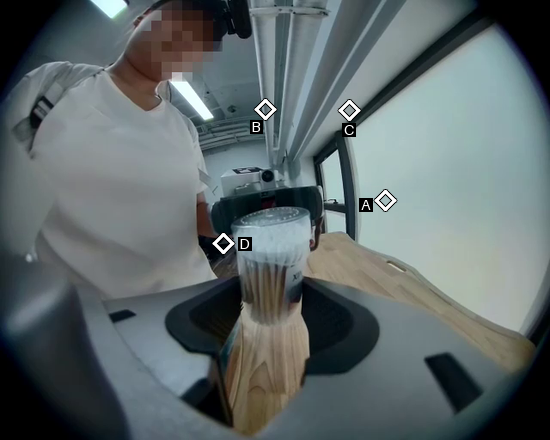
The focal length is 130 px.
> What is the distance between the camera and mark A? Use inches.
33.7 inches.
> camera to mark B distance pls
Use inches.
40.5 inches.
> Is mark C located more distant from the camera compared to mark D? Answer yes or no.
No.
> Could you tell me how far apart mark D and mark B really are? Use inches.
114.6 inches.
